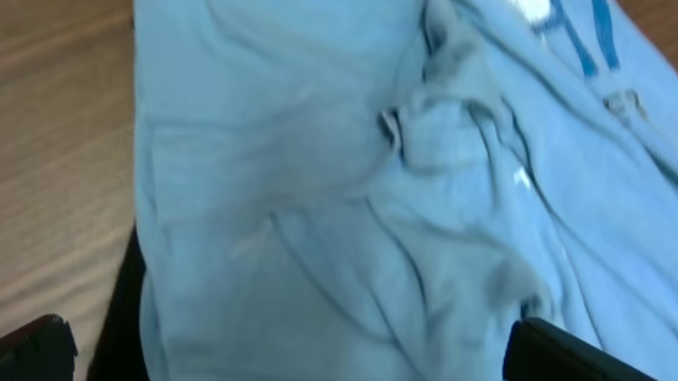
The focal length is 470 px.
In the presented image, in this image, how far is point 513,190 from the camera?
21.4 cm

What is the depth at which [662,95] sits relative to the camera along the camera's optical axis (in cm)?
24.1

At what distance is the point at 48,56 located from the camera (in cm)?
18.2

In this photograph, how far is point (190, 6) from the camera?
18.6cm

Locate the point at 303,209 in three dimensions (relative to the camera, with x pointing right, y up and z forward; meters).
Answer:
(-0.015, -0.007, 0.188)

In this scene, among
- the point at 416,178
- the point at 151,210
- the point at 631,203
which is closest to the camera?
the point at 151,210

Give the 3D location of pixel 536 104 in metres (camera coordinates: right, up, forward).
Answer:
(0.087, 0.039, 0.216)

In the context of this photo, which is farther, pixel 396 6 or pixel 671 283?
pixel 671 283

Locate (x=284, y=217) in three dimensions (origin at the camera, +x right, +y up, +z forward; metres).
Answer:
(-0.022, -0.011, 0.187)

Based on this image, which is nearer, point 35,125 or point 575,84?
point 35,125

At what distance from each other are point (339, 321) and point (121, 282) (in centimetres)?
8.8

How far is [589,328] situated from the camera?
0.22m

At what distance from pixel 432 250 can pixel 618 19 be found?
149 mm

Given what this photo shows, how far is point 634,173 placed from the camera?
232 mm

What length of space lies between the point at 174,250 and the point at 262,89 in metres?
0.07

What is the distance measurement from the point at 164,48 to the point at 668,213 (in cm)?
24.2

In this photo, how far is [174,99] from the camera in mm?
179

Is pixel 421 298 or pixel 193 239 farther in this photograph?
pixel 421 298

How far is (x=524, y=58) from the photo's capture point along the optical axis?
0.21 meters

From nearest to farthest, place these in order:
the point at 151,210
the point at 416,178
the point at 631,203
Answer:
the point at 151,210 < the point at 416,178 < the point at 631,203

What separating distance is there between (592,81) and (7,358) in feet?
0.79

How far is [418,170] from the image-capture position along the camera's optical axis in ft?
0.66

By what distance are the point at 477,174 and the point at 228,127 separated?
0.359 ft
